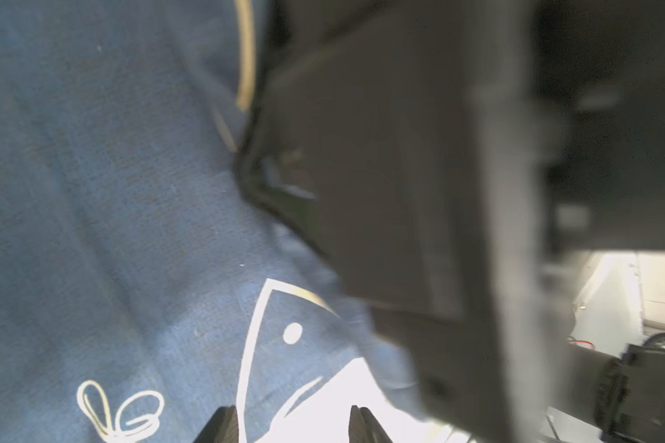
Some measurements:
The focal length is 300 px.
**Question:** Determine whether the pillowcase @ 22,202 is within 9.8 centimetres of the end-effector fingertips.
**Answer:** no

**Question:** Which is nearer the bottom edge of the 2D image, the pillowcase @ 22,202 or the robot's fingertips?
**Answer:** the robot's fingertips

